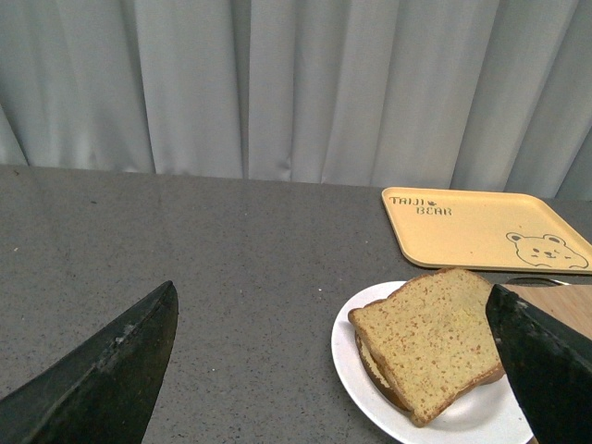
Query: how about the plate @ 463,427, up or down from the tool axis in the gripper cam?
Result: down
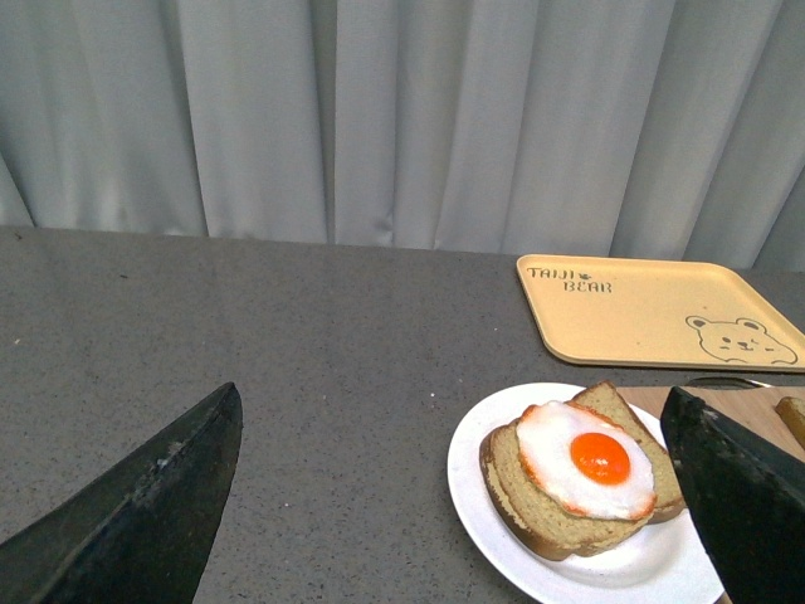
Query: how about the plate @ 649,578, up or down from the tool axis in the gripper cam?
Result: down
